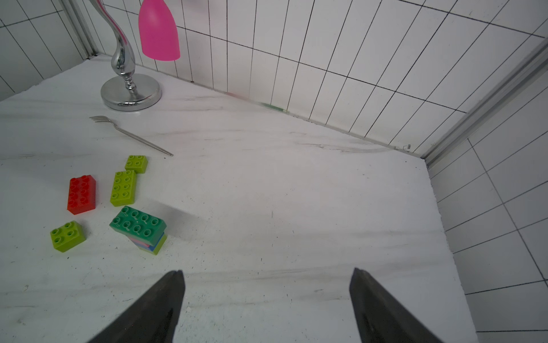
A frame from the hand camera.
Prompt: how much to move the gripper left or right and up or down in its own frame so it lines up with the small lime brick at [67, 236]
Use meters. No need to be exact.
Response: Left: 0.31 m, down: 0.13 m

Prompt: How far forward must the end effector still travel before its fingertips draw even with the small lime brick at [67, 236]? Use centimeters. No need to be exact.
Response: Roughly 16 cm

